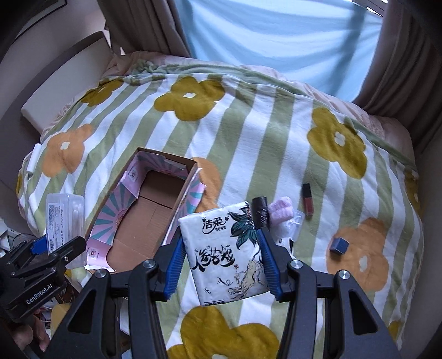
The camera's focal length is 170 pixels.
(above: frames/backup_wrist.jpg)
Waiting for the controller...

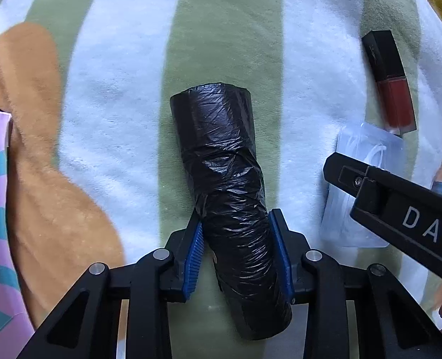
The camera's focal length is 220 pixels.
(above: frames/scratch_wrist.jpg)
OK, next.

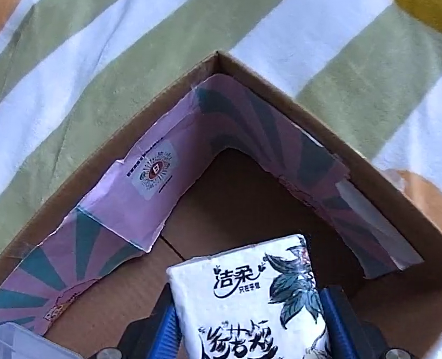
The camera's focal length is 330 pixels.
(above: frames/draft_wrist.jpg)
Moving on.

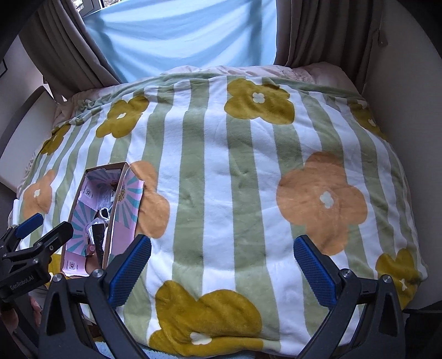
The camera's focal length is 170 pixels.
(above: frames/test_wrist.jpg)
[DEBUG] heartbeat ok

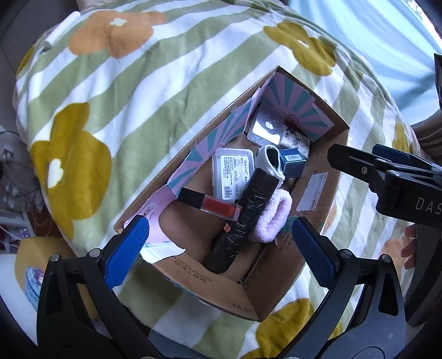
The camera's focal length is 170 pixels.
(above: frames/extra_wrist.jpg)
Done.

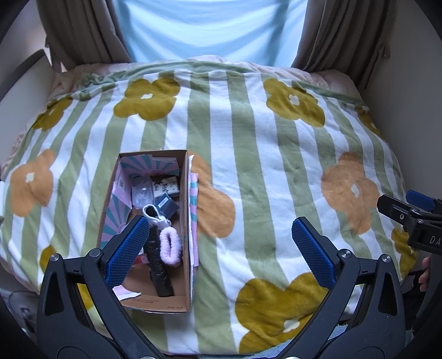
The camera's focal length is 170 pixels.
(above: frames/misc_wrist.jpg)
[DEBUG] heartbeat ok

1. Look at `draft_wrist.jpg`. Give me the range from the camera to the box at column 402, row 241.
Around 13.6 cm.
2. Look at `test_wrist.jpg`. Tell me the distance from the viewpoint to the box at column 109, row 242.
Around 29.1 cm.
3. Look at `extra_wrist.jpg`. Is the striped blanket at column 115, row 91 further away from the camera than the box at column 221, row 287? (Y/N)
Y.
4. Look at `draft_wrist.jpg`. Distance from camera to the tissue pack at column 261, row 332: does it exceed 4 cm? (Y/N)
Y.
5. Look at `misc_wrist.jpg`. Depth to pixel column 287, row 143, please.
Around 50.4 cm.
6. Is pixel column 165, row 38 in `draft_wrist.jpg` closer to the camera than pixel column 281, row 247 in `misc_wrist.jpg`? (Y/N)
Y.
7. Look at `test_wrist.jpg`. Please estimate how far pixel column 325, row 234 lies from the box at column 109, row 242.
Around 49.7 cm.
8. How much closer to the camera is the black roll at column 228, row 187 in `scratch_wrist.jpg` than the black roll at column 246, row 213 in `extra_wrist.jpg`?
10.0 cm.
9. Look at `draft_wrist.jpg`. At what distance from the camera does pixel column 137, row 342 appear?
Around 8.1 cm.
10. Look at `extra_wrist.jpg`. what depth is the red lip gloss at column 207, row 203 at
Around 20.0 cm.
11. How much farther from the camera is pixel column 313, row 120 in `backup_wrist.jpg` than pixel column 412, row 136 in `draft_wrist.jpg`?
27.9 cm.
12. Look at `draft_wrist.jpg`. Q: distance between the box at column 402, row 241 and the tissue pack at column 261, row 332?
Around 8.7 cm.
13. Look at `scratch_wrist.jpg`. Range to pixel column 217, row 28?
Around 11.1 cm.
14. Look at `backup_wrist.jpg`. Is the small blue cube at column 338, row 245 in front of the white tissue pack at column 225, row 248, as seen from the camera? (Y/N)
N.
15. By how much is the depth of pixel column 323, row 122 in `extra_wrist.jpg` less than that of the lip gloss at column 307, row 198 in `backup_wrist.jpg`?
14.7 cm.
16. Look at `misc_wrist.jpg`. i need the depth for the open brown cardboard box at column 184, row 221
Around 27.7 cm.
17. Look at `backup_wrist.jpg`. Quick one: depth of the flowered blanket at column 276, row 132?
Around 46.5 cm.
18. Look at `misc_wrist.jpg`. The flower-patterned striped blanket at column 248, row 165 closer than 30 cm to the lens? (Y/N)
N.
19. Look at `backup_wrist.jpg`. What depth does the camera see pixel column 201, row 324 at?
Around 27.8 cm.
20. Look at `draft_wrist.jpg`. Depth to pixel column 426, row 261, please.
Around 13.0 cm.
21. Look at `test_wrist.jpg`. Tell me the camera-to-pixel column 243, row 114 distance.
Around 50.3 cm.
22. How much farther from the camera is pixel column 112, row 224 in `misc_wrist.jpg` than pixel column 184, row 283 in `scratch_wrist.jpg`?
21.2 cm.
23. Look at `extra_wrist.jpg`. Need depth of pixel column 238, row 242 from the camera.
Around 20.0 cm.
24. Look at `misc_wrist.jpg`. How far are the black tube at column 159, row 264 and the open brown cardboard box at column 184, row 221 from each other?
Around 11.3 cm.
